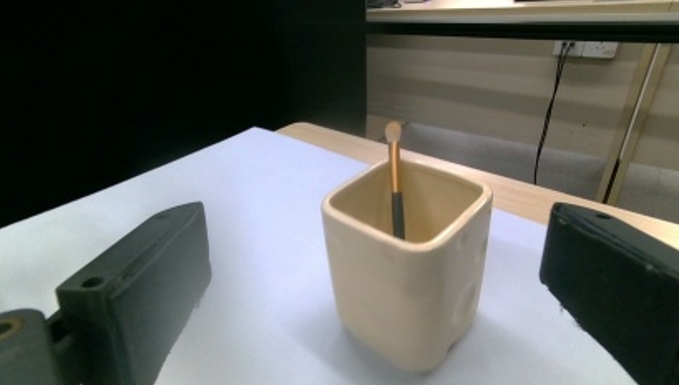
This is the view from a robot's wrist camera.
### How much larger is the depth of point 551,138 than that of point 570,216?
1.237 metres

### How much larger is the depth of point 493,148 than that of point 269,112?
0.694 metres

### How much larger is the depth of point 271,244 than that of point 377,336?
0.135 metres

